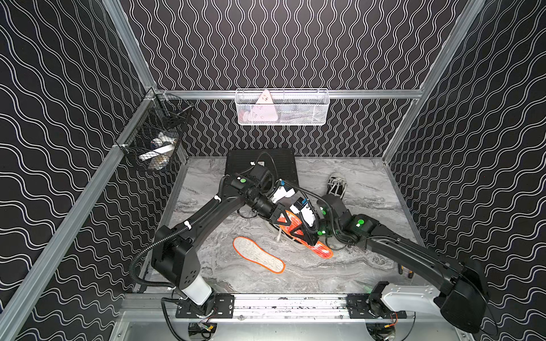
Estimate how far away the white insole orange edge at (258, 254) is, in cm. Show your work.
Edges: (233, 240), (284, 269)
True size ≈ 24.3 cm
Apparent size = sqrt((284 - 233)^2 + (269 - 240)^2) = 59 px
Focal length ≈ 210 px
Depth = focal length * true size / apparent size = 210 * 24.3 / 59 = 86.5 cm
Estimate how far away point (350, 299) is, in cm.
77.4
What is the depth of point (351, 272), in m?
0.842
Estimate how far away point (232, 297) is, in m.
0.777
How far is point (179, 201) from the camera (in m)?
1.048
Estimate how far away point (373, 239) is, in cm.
52.1
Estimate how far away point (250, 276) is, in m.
0.831
